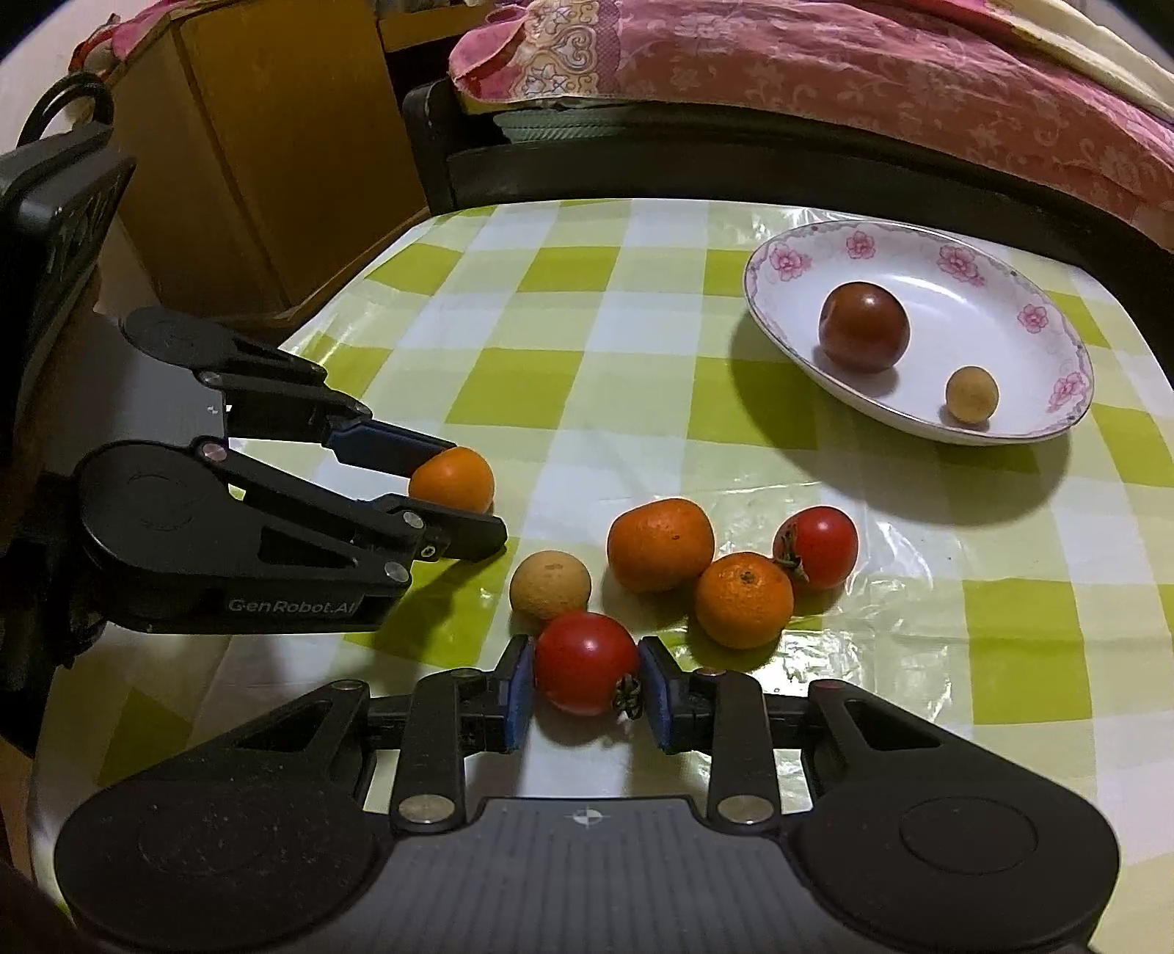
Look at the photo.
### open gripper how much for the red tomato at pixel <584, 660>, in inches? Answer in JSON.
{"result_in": 1.0}

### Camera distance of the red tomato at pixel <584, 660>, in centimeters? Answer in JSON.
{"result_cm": 13.7}

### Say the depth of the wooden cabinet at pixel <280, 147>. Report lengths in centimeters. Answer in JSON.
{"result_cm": 53.2}

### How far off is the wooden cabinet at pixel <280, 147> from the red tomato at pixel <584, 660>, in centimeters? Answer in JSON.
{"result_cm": 80.2}

